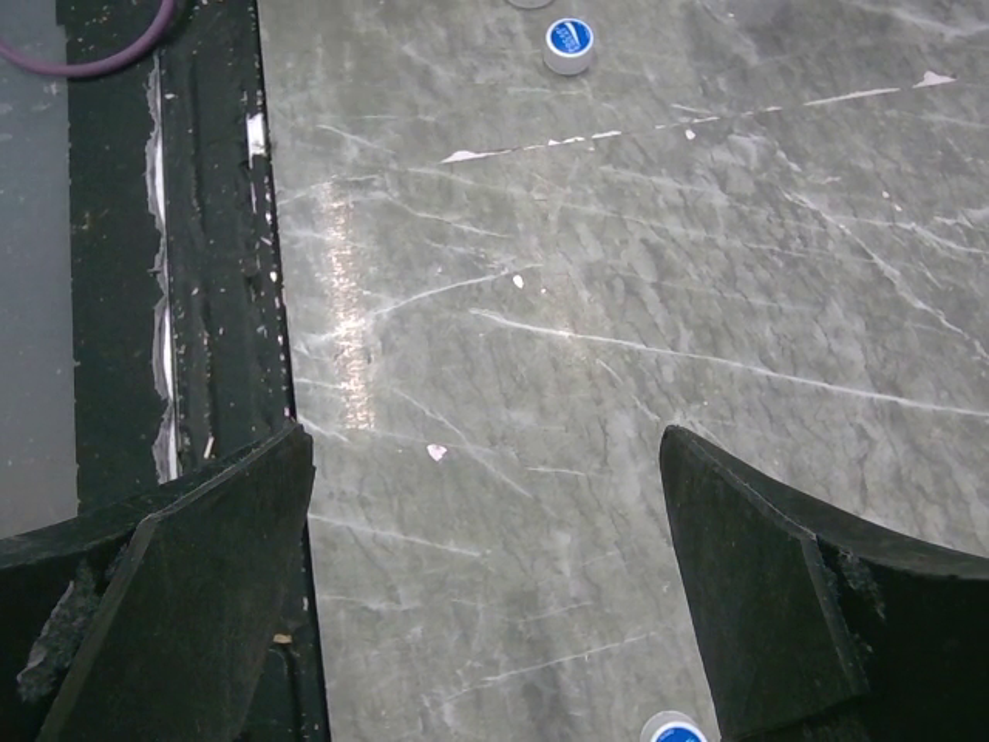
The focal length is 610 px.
> Gripper aimed at the white cap at column 567, row 50, within 1 inch?
[1] Yes [2] No
2
